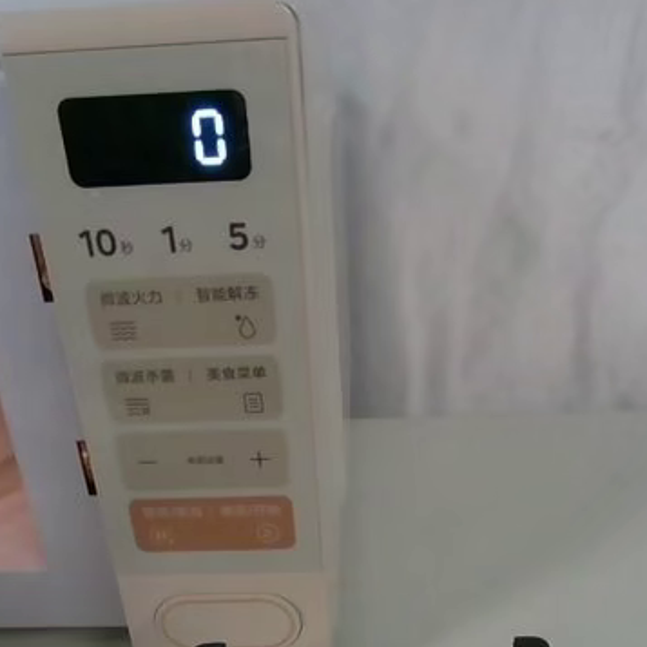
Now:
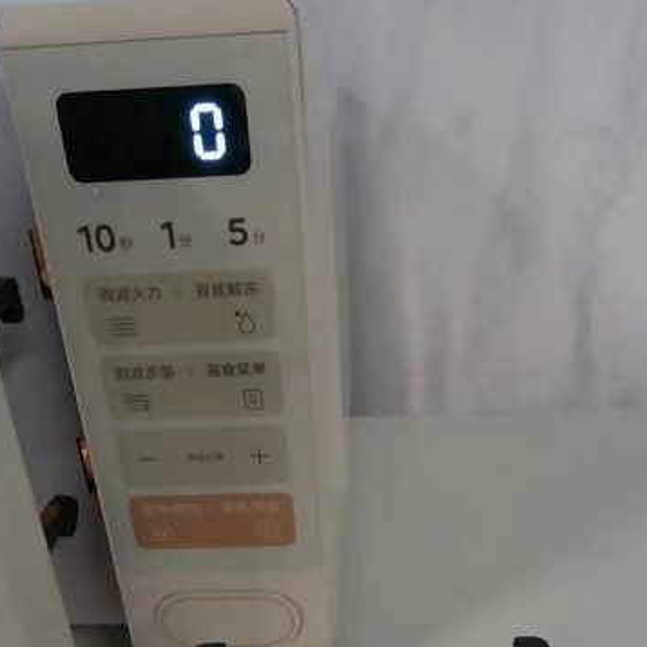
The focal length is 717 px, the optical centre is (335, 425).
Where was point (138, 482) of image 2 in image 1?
[139, 486]
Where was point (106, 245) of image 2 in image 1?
[107, 249]
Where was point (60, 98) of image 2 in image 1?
[62, 104]
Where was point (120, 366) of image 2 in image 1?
[121, 370]
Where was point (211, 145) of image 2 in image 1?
[212, 151]
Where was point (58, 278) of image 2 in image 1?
[59, 282]
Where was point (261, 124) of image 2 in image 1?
[261, 128]
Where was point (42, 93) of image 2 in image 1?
[44, 98]
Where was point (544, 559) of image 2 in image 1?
[543, 561]
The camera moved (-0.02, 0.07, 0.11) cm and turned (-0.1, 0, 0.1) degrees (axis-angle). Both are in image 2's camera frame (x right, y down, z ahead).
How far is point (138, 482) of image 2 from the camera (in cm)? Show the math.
Match in image 1: (139, 486)
Lens distortion: small
Without the rotation = (139, 486) rotated by (0.1, 0, -0.1) degrees = (139, 485)
Shift in y = 485 - 482 = 3 px, too small to triangulate
Estimated depth ≈ 25.0 cm
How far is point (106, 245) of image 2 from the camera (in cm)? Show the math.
Match in image 1: (107, 249)
Lens distortion: small
Without the rotation = (107, 249) rotated by (0.1, 0, -0.1) degrees = (107, 248)
Shift in y = 248 - 245 = 3 px, too small to triangulate
Estimated depth ≈ 21.3 cm
